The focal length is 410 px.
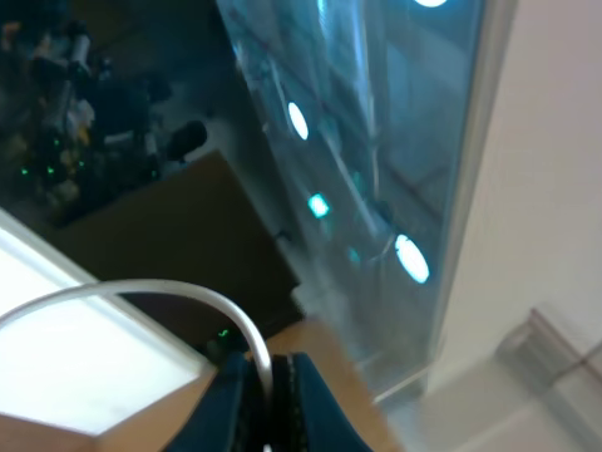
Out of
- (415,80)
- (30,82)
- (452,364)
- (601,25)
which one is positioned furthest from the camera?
(452,364)

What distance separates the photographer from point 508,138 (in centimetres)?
117.6

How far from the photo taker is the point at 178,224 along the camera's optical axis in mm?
1513

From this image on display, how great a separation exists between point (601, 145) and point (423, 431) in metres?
2.589

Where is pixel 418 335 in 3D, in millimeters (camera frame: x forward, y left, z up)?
(2276, -637, -600)

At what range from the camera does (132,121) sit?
1.798 metres

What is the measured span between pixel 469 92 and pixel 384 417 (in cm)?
85.8

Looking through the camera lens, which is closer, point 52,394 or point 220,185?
point 52,394

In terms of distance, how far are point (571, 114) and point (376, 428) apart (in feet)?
3.351

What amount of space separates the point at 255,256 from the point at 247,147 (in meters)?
0.948

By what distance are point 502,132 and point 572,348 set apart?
2544mm

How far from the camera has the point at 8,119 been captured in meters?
1.538

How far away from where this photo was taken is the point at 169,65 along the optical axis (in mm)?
1751

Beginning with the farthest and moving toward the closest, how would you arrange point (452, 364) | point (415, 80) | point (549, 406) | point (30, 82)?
point (549, 406)
point (452, 364)
point (30, 82)
point (415, 80)

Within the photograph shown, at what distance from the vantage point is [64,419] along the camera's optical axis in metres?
1.033

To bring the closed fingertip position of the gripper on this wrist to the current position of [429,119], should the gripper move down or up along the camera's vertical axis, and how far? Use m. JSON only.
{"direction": "up", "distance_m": 0.354}

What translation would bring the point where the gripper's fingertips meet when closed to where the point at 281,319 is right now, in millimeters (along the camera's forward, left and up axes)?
(1190, 55, -261)

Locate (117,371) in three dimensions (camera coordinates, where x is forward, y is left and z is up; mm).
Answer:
(995, 466, -367)

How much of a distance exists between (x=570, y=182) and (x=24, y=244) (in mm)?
1655

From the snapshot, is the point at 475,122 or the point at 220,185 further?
the point at 220,185

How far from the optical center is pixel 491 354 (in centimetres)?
300.3

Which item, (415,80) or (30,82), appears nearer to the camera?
(415,80)

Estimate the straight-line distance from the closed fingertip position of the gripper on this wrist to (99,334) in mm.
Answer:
912

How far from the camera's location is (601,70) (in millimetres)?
1118

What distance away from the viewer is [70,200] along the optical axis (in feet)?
5.499

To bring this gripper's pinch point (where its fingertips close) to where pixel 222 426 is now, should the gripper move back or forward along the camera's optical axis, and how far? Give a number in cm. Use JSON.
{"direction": "back", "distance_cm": 3.5}

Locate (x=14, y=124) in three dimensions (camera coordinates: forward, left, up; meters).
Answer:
(1.558, 1.164, 0.411)
